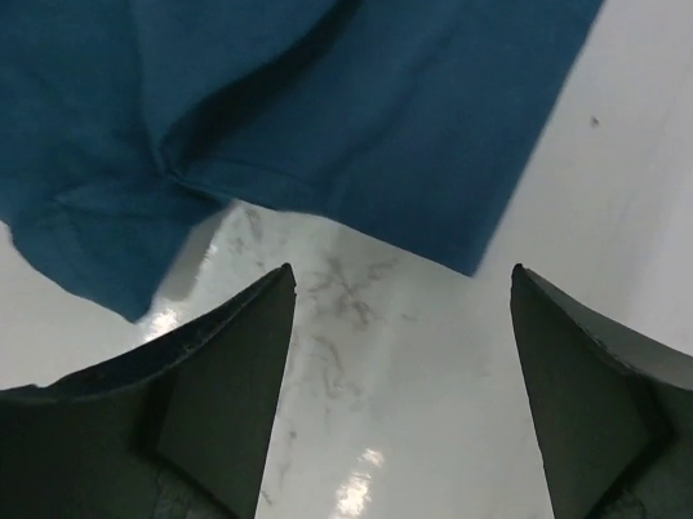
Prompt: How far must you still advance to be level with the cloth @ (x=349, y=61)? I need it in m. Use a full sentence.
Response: The forward distance from the fingertips along the gripper's axis to the cloth @ (x=349, y=61) is 0.072 m.

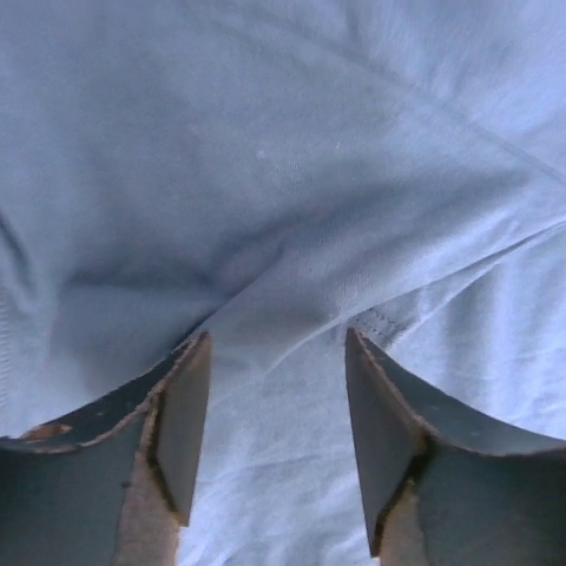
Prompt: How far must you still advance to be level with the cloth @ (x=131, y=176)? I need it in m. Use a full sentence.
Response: The forward distance from the fingertips along the gripper's axis to the cloth @ (x=131, y=176) is 0.042 m.

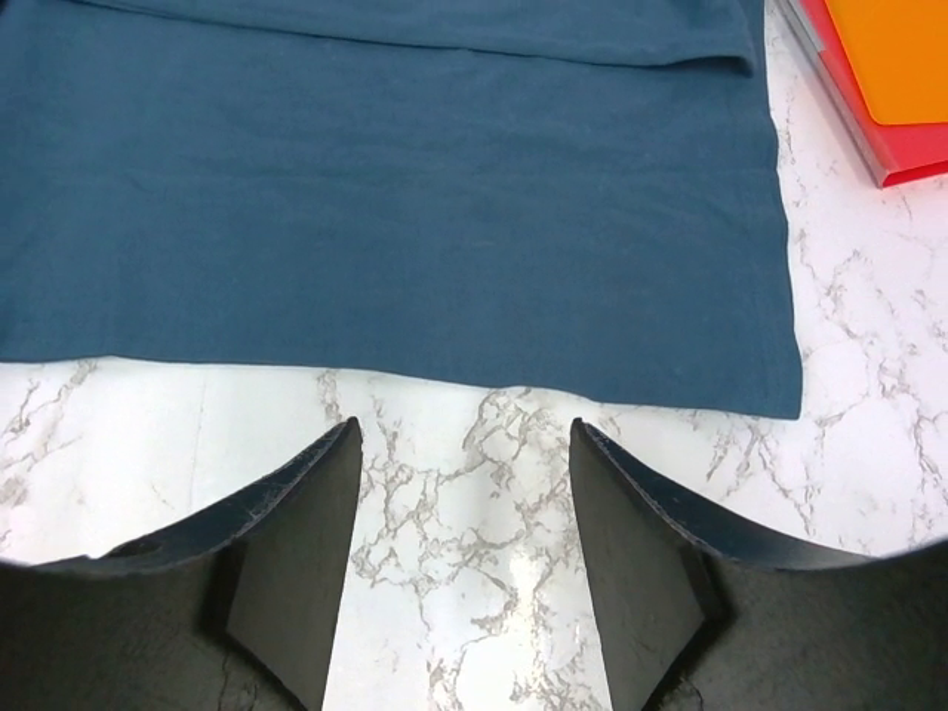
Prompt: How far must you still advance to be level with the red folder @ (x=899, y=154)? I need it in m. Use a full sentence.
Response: The forward distance from the fingertips along the gripper's axis to the red folder @ (x=899, y=154) is 0.207 m.

